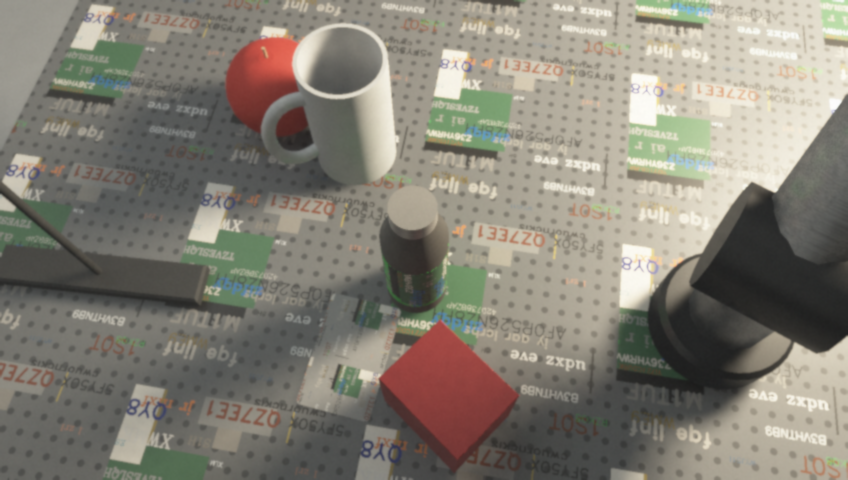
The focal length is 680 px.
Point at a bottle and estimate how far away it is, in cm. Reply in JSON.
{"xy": [414, 250], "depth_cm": 41.6}
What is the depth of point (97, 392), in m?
0.483
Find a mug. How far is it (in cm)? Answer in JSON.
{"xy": [340, 120], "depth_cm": 47.2}
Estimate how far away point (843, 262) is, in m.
0.357
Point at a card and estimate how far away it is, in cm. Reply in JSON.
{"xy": [349, 357], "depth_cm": 49.1}
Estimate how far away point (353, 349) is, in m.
0.493
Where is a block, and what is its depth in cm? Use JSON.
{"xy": [447, 395], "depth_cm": 41.3}
